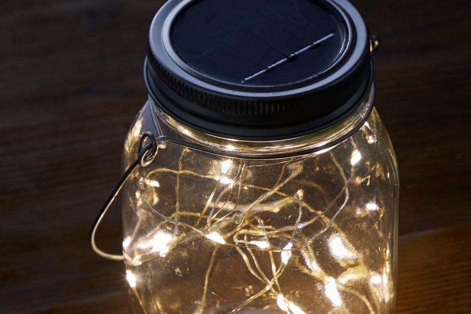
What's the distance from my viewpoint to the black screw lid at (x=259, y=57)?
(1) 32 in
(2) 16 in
2
